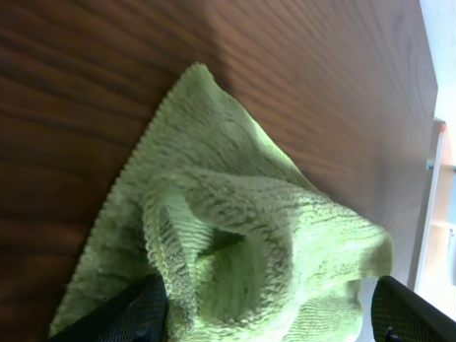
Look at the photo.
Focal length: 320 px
**Question:** How far ahead of the fingertips is the cloth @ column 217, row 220, measured along the gripper's pointing direction (millimetres)? A rough figure will do.
**Answer:** 14

**Question:** Which direction, up or down in its own view, must the hand go to point right at the cloth?
**Answer:** up

**Question:** Determine the left-right offset of the cloth from the fingertips. Use millimetres. A rough figure will do.
**Answer:** left 15

